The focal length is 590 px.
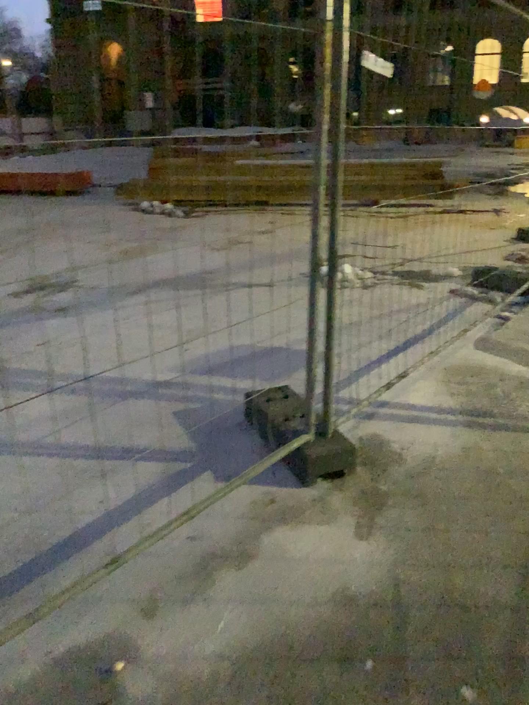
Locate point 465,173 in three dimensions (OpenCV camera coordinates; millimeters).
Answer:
(1117, -946, 3234)

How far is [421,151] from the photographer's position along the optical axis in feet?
9.00

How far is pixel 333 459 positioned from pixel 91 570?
3.38ft

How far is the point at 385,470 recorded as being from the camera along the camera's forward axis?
8.13ft

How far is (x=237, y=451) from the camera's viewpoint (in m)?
2.57

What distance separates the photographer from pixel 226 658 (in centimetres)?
160

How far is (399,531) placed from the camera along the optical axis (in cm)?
211

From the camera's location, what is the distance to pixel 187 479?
7.77ft

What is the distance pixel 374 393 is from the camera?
3.18 metres

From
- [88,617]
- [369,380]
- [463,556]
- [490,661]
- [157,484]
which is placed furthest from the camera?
[369,380]

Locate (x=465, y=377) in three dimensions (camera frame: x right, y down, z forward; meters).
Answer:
(1.18, 0.19, 3.41)

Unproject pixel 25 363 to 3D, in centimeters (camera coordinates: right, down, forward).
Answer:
(-144, 11, 354)

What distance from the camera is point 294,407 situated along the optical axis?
8.87 feet

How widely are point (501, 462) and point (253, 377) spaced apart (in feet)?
4.39

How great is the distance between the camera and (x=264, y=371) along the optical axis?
10.9ft

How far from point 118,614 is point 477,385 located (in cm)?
234

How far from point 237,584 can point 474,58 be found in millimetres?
2873

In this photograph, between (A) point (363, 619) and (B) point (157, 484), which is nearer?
(A) point (363, 619)

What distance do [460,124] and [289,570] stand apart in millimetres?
2399

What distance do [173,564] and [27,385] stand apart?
5.93 feet

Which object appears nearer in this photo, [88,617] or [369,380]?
[88,617]

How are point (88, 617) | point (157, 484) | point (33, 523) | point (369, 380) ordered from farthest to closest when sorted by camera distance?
1. point (369, 380)
2. point (157, 484)
3. point (33, 523)
4. point (88, 617)

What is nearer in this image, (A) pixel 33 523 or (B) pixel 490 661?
(B) pixel 490 661
